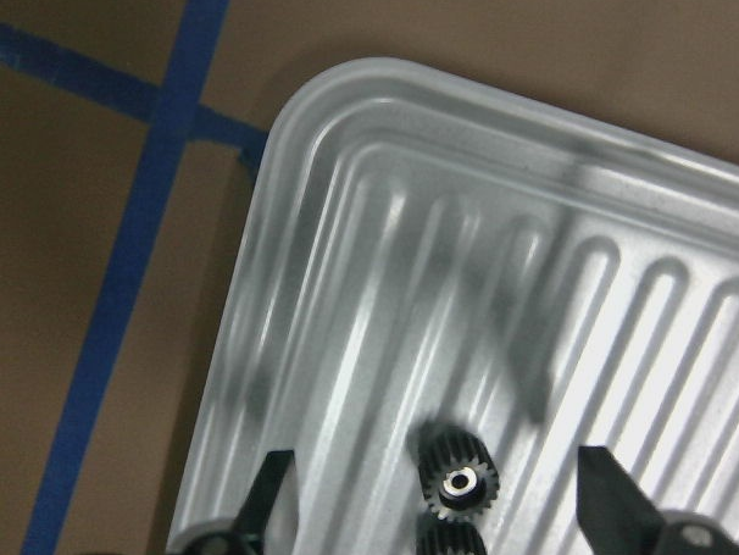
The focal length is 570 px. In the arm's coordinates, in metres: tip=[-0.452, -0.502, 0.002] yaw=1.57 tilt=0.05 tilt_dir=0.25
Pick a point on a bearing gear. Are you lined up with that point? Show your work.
Bearing gear: at (457, 476)
Where the gripper would land: (434, 470)
Offset right in the image ~ 0.007 m
Offset up in the image ~ -0.003 m
Image right, in the arm's axes = (cos(yaw), sin(yaw)) = (cos(1.57), sin(1.57)) = (0.001, 1.000)
Image up, in the arm's axes = (-sin(yaw), cos(yaw)) = (-1.000, 0.001)
Move = offset right * image right + offset up * image up = 0.007 * (0.001, 1.000) + (-0.003) * (-1.000, 0.001) = (0.003, 0.007) m
Goal = tip + move = (-0.452, -0.502) + (0.003, 0.007) = (-0.449, -0.495) m
Distance to move = sqrt(0.003**2 + 0.007**2) = 0.008 m
Lined up (within 0.02 m)? 0.008 < 0.02, so yes
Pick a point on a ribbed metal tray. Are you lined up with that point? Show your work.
Ribbed metal tray: at (305, 107)
Where the gripper would land: (434, 470)
Offset right in the image ~ -0.030 m
Offset up in the image ~ 0.098 m
Image right, in the arm's axes = (cos(yaw), sin(yaw)) = (cos(1.57), sin(1.57)) = (0.001, 1.000)
Image up, in the arm's axes = (-sin(yaw), cos(yaw)) = (-1.000, 0.001)
Move = offset right * image right + offset up * image up = -0.030 * (0.001, 1.000) + 0.098 * (-1.000, 0.001) = (-0.098, -0.030) m
Goal = tip + move = (-0.452, -0.502) + (-0.098, -0.030) = (-0.550, -0.532) m
Distance to move = sqrt((-0.098)**2 + (-0.030)**2) = 0.102 m
Lined up (within 0.02 m)? 0.102 >= 0.02, so no
